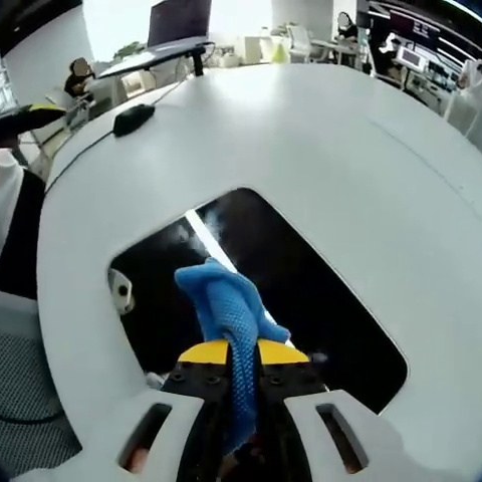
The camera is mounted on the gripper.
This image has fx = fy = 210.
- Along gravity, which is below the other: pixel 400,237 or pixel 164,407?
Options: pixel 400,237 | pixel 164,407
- pixel 400,237
